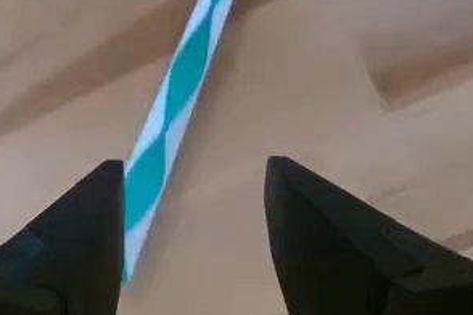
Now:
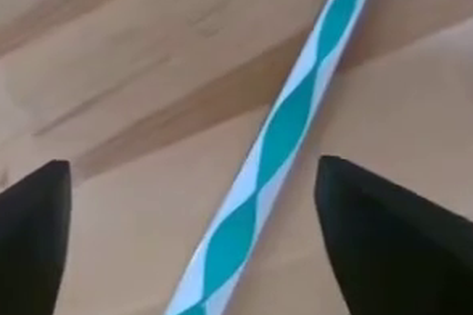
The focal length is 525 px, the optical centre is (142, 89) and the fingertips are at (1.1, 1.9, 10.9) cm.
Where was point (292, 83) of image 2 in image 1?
[190, 30]
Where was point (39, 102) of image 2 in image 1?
out of view
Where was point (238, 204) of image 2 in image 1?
[148, 147]
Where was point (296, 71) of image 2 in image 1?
[194, 19]
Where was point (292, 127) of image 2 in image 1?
[192, 72]
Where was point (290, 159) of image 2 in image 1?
[192, 102]
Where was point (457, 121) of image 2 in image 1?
[341, 56]
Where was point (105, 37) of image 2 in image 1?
out of view
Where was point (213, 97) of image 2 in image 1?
[120, 48]
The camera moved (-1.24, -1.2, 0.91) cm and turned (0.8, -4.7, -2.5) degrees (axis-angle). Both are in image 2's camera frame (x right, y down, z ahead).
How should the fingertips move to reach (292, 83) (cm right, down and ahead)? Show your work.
In image 1: (190, 30)
Lens distortion: small
Without the rotation = (190, 30) rotated by (-0.8, 4.7, 2.5) degrees = (236, 40)
Shift in x = 236 - 292 = -56 px
Pixels from centre = 236 - 142 = 94 px
Depth = (focal length × move right - pixels from centre × move ahead) / shift = (525 × (-1.24) - 94 × 0.91) / (-56) = (-651 - 85.54) / (-56) = -736.54 / (-56) = 13.2 cm
Right of the camera = (x - centre x) × depth / focal length = (292 - 142) × 13.2 / 525 = 3.8 cm
Down from the camera = (y - centre y) × depth / focal length = (83 - 89) × 13.2 / 525 = -0.2 cm
Offset = (right, down, depth) - fingertips = (3.8, -0.2, 13.2) - (1.1, 1.9, 10.9) = (2.7, -2.1, 2.3) cm
Between the fingers? no
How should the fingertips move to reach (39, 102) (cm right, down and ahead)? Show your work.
In image 1: out of view, so can't triangulate
Depth by eye ≈ 15.6 cm
Right of the camera = (x - centre x) × depth / focal length = (39 - 142) × 15.6 / 525 = -3.1 cm
Down from the camera = (y - centre y) × depth / focal length = (102 - 89) × 15.6 / 525 = 0.4 cm
Offset = (right, down, depth) - fingertips = (-3.1, 0.4, 15.6) - (1.1, 1.9, 10.9) = (-4.2, -1.5, 4.7) cm
Between the fingers? no
